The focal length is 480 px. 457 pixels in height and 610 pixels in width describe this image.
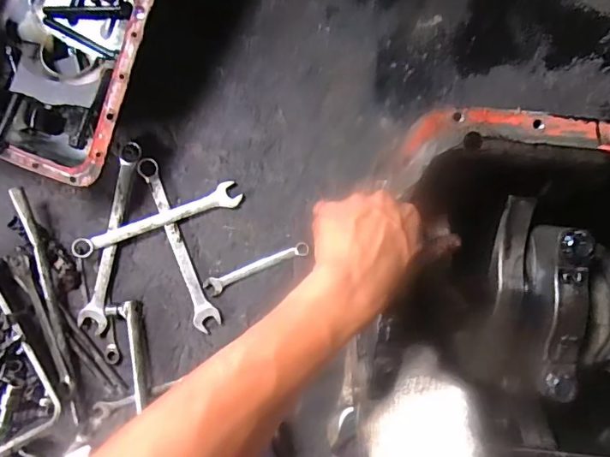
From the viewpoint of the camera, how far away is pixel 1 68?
3.212 feet

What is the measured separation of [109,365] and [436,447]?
34.06 inches

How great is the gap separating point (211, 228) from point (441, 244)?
67.5cm

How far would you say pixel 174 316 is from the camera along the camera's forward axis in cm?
102.1

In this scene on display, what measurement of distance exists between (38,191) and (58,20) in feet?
1.15

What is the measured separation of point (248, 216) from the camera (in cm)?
100.4

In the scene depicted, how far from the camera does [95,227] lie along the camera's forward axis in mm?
1010

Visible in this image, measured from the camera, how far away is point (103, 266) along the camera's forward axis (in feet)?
3.31

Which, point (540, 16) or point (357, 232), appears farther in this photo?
point (540, 16)

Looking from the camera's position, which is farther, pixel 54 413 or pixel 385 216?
pixel 54 413

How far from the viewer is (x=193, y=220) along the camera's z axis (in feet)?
3.32

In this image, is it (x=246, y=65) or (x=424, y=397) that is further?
(x=246, y=65)

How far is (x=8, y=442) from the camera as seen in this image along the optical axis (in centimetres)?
101.7

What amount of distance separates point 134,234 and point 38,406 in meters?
0.42

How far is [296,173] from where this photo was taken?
1016mm

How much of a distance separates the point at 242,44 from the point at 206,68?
9.1cm

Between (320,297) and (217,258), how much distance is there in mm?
726

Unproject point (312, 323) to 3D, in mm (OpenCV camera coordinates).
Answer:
(5, 61, 307)

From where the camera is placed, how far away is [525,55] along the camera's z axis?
0.97 meters

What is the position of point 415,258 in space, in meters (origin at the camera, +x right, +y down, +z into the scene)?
(0.086, 0.024, 0.373)

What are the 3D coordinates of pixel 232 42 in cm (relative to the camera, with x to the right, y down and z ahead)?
(-14.9, -38.5, 99.0)
